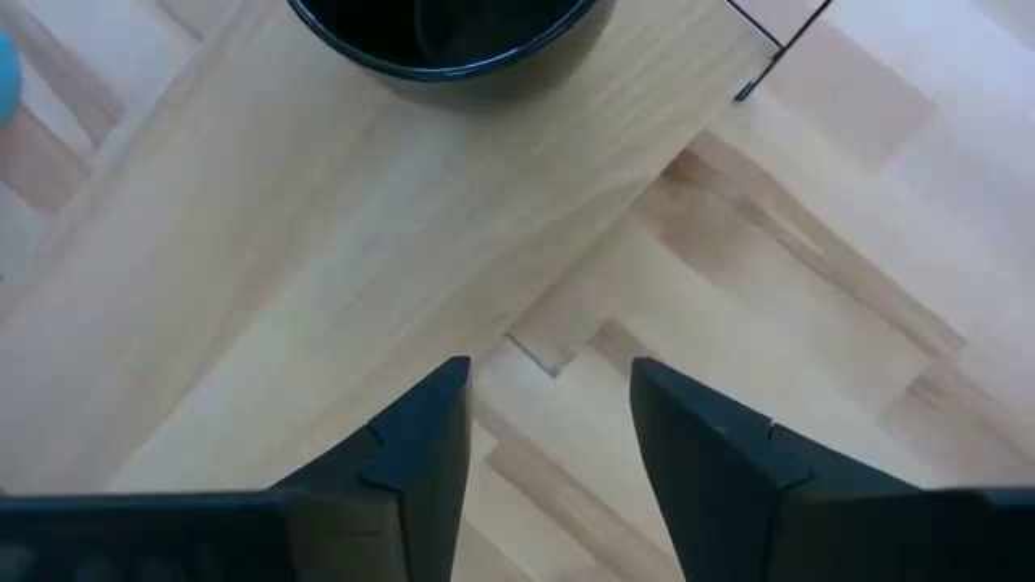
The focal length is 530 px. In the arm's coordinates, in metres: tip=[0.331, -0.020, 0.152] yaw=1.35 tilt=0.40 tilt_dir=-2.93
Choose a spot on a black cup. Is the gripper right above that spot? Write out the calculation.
Black cup: pixel (461, 29)
Where the gripper would land: (591, 327)
Gap right in the image ≈ -0.055 m
Gap up in the image ≈ 0.132 m
Image right, in the arm's axes = (cos(yaw), sin(yaw)) = (cos(1.35), sin(1.35)) = (0.219, 0.976)
Image up, in the arm's axes = (-sin(yaw), cos(yaw)) = (-0.976, 0.219)
Move = gap right × image right + gap up × image up = -0.055 × (0.219, 0.976) + 0.132 × (-0.976, 0.219) = (-0.141, -0.025) m
New position = tip + move = (0.331, -0.020) + (-0.141, -0.025) = (0.190, -0.045) m
Length of the move = √((-0.141)² + (-0.025)²) = 0.143 m
Lined up (within 0.02 m)? 0.143 ≥ 0.02, so no
